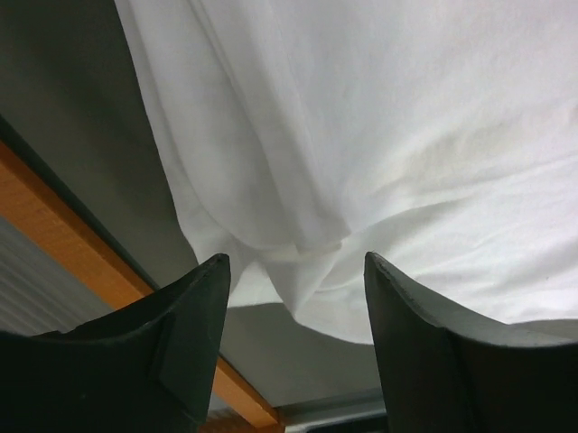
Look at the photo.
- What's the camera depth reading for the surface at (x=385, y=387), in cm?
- 12.0 centimetres
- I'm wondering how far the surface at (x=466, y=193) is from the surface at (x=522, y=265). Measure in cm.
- 6.4 centimetres
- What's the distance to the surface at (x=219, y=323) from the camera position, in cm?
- 13.5 centimetres
